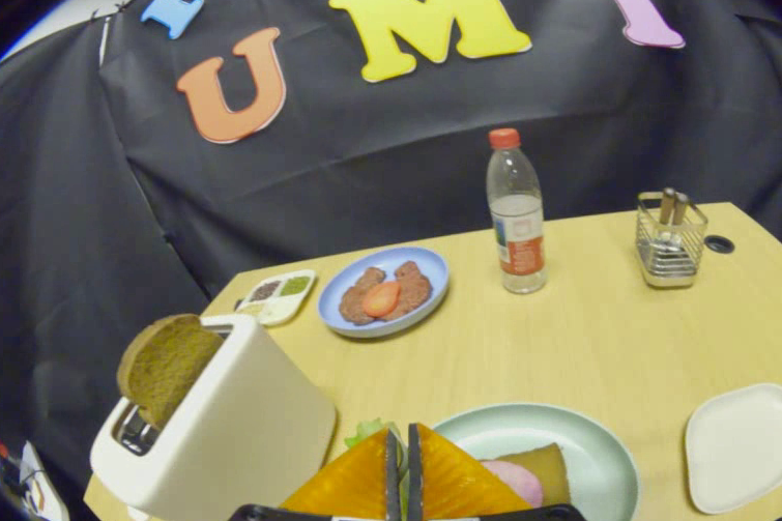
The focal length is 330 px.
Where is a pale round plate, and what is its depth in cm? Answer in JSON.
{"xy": [394, 256], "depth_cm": 58.6}
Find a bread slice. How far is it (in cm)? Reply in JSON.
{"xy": [173, 349], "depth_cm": 19.8}
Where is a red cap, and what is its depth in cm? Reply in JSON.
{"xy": [504, 137], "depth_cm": 32.1}
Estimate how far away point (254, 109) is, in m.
0.623
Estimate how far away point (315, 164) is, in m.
0.701
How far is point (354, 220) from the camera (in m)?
0.775
